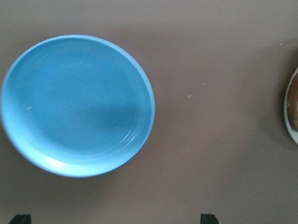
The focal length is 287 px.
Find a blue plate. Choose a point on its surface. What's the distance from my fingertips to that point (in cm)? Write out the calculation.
Where the fingertips would meet: pixel (117, 220), depth ≈ 16.4 cm
Blue plate: pixel (77, 105), depth ≈ 39.3 cm
Ahead = object depth - fingertip depth = 39.3 - 16.4 = 22.9 cm
Right of the fingertips ≈ -6.9 cm
Down from the fingertips ≈ -7.1 cm
Straight-line distance = √(ahead² + right² + down²) = √(22.9² + (-6.9)² + (-7.1)²) = 24.9 cm
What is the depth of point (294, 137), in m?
0.429
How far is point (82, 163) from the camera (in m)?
0.416
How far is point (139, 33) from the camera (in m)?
0.373
